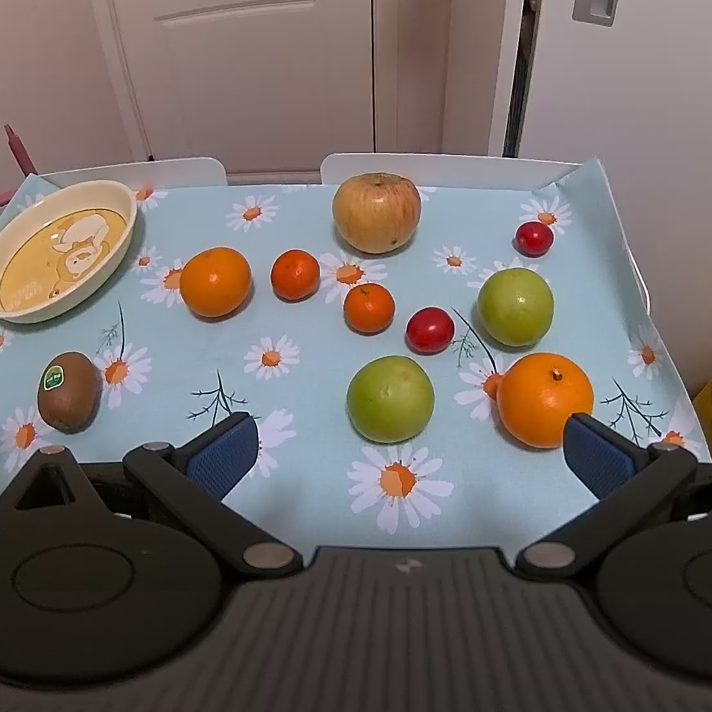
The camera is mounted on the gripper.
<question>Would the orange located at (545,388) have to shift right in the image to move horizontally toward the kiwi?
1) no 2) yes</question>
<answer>1</answer>
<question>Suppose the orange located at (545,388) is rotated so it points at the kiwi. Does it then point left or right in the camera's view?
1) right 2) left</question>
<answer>2</answer>
